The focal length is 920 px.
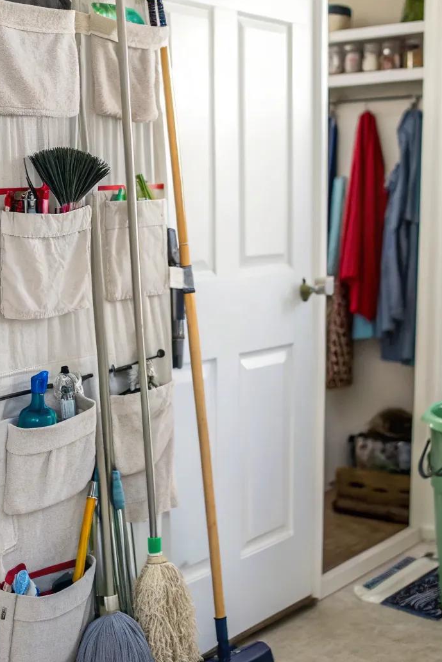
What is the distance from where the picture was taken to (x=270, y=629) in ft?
8.67

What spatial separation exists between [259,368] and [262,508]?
39 centimetres

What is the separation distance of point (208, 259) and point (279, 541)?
0.87m

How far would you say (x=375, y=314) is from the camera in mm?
3638

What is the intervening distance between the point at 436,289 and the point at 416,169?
0.50 meters

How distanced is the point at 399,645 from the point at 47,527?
1.19 m

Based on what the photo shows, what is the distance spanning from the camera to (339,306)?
366 cm

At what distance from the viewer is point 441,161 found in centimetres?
320

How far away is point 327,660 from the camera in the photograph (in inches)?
97.6

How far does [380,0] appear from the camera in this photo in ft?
11.9

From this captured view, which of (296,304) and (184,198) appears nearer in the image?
(184,198)

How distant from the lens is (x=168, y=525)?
2256 mm

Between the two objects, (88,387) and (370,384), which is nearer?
(88,387)

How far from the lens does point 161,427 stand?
6.88 ft

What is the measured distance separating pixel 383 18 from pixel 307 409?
1.77 m

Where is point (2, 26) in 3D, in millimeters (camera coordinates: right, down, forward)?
(-411, -573, 1688)

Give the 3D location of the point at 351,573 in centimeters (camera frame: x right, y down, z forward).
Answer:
(42, 77, 300)

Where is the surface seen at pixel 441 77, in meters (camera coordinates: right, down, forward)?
(0.76, -0.87, 3.16)

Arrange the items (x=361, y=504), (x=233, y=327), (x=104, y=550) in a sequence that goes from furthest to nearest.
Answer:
(x=361, y=504) → (x=233, y=327) → (x=104, y=550)

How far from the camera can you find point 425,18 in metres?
3.17

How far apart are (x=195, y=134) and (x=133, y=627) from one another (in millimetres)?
1142

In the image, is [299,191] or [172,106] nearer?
[172,106]

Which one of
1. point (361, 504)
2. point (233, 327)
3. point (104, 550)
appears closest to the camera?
point (104, 550)
